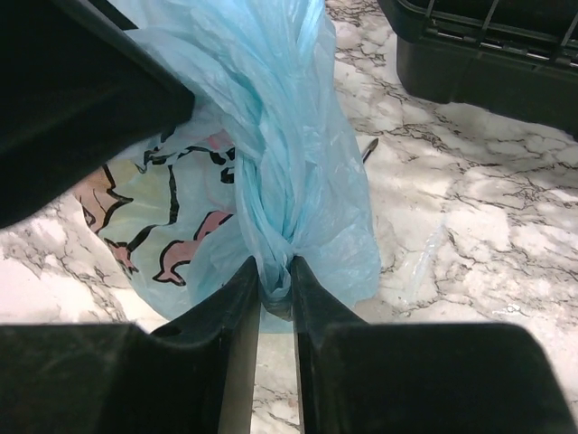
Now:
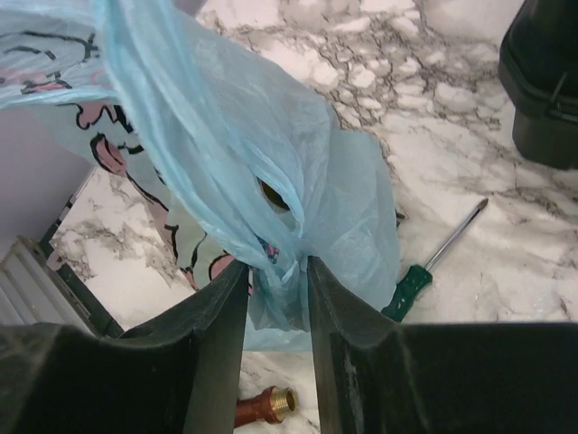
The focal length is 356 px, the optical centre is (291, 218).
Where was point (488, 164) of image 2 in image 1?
[375, 102]
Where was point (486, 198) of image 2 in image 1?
[376, 138]
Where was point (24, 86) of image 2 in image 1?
out of view
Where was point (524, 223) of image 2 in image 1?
[413, 161]
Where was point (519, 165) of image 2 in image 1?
[405, 101]
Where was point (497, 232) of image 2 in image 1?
[389, 173]
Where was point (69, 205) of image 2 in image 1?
out of view
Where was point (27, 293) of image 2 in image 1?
out of view
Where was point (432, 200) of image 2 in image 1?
hidden
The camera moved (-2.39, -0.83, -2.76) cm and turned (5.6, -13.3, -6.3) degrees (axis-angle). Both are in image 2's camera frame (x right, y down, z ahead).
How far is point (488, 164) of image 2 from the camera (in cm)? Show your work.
Match in image 1: (375, 102)
Lens distortion: small
With the camera's turn undone = (375, 102) rotated by (-5.6, 13.3, 6.3) degrees = (477, 146)
Parallax in y = 146 - 164 = -18 px
Pixels from centre = 146 - 218 = -72 px
Depth = (focal length * move down - pixels from centre * move ahead) / parallax = (356 * (-0.83) - (-72) * (-2.76)) / (-18) = (-295.48 - 198.72) / (-18) = -494.2 / (-18) = 27.5 cm
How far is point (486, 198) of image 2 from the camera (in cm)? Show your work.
Match in image 1: (376, 138)
Lens distortion: small
With the camera's turn undone = (376, 138) rotated by (-5.6, 13.3, 6.3) degrees = (475, 184)
Parallax in y = 184 - 198 = -14 px
Pixels from centre = 184 - 218 = -34 px
Depth = (focal length * move down - pixels from centre * move ahead) / parallax = (356 * (-0.83) - (-34) * (-2.76)) / (-14) = (-295.48 - 93.84) / (-14) = -389.32 / (-14) = 27.8 cm
